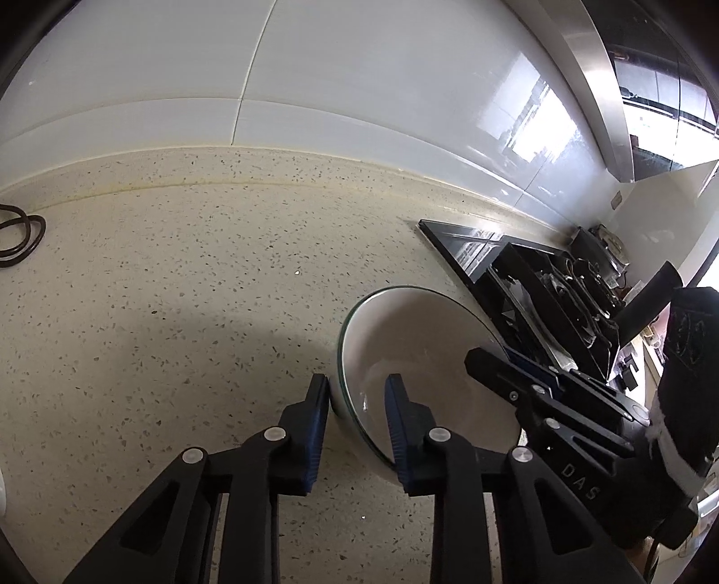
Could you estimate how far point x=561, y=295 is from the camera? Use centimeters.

~27.8 cm

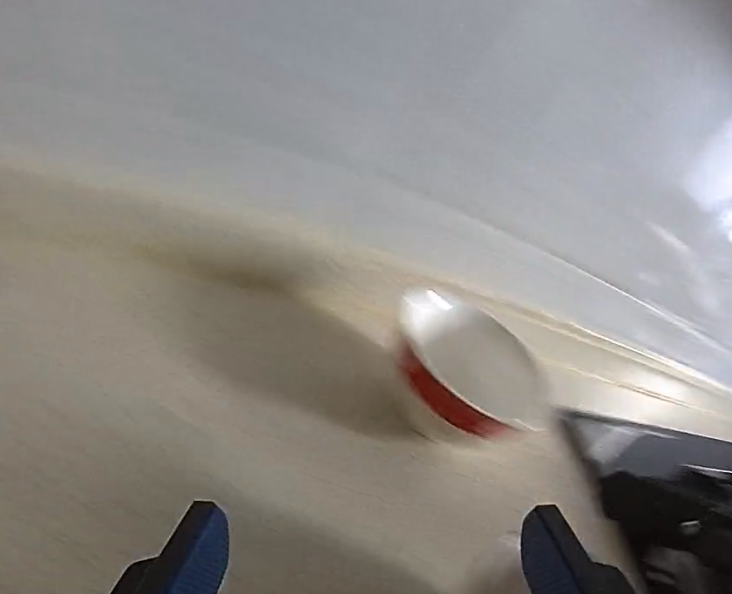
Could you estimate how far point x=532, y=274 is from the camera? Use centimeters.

~44.0 cm

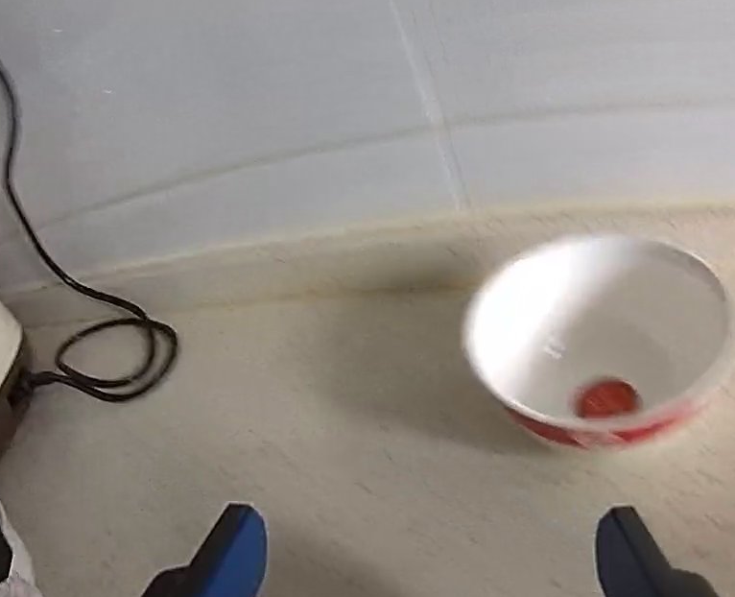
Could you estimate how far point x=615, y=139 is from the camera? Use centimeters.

~28.5 cm

